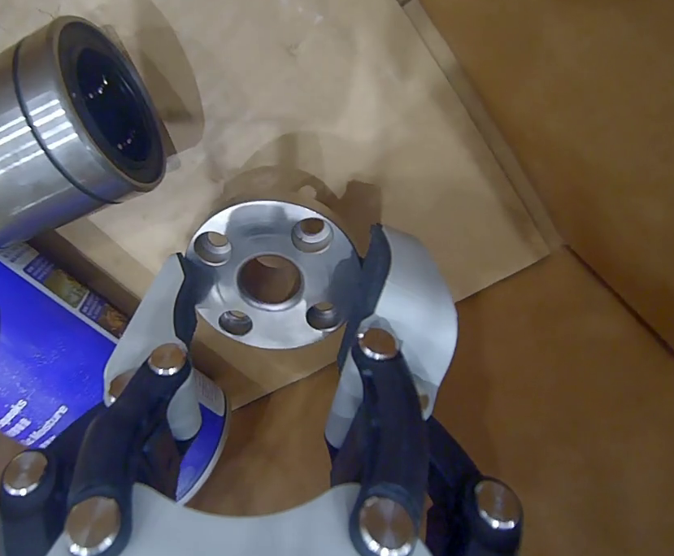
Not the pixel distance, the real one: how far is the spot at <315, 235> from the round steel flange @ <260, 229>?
~1.7 centimetres
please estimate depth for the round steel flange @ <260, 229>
~11.4 centimetres
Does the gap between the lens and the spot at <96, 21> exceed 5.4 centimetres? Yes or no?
yes
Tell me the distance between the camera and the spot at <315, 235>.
~11.8 centimetres
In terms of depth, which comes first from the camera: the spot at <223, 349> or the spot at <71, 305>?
the spot at <71, 305>
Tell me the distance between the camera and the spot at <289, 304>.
~13.0 centimetres
